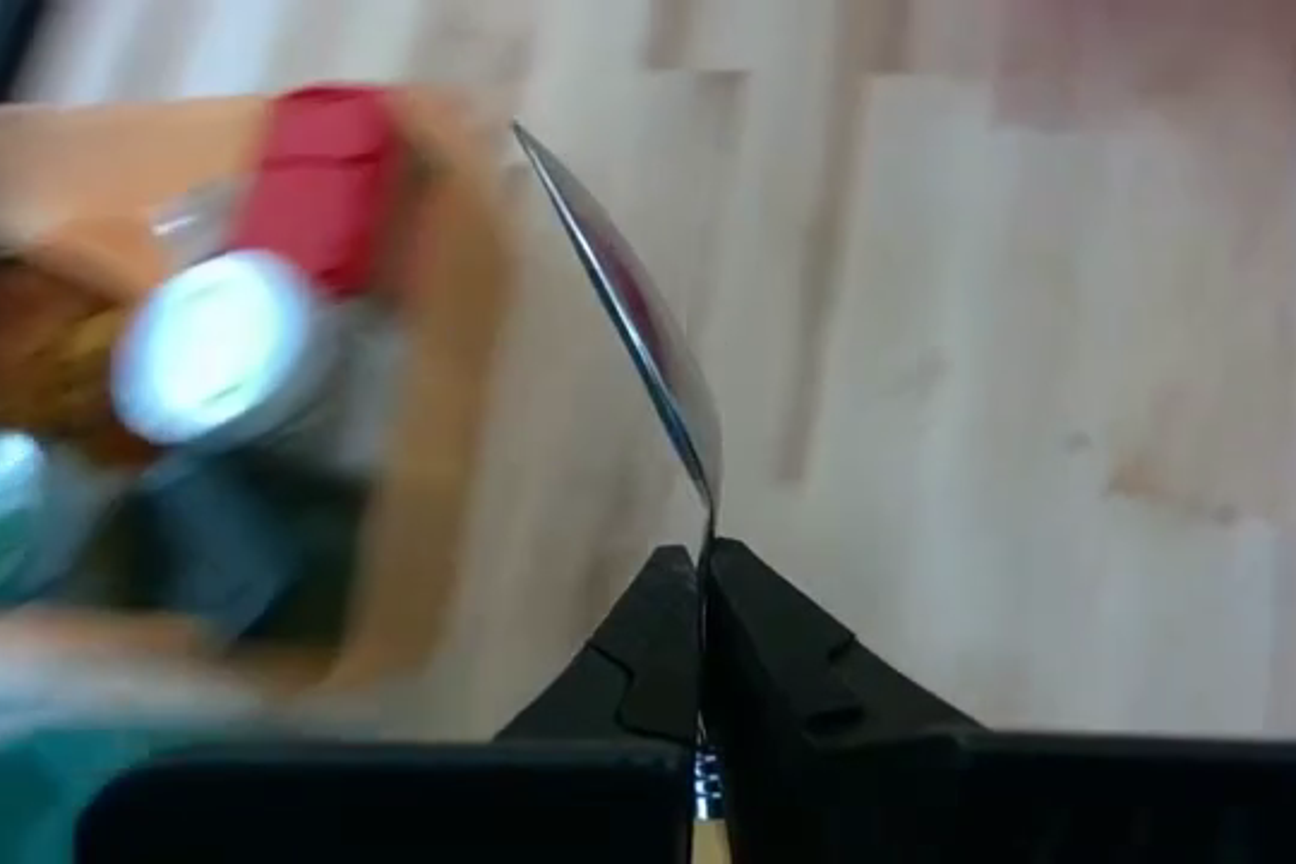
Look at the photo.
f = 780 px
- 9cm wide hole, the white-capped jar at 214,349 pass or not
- Yes
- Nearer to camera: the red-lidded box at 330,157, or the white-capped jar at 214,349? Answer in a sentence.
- Pretty sure it's the white-capped jar.
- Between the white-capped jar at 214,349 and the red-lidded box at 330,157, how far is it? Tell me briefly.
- Around 7.1cm.
